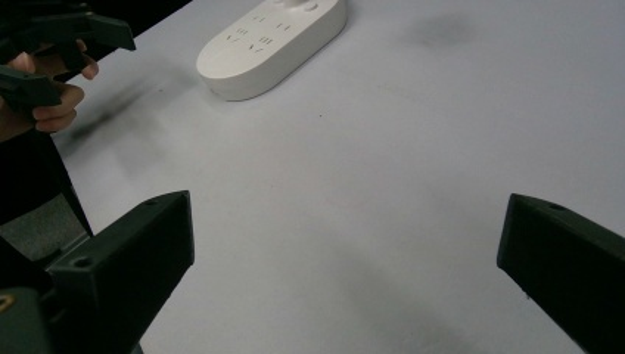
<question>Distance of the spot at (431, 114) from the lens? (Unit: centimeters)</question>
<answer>24.0 cm.</answer>
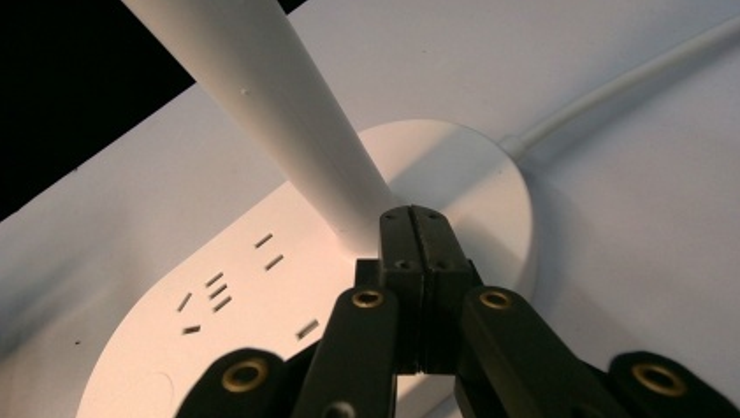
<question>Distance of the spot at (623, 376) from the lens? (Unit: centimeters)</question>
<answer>5.2 cm.</answer>
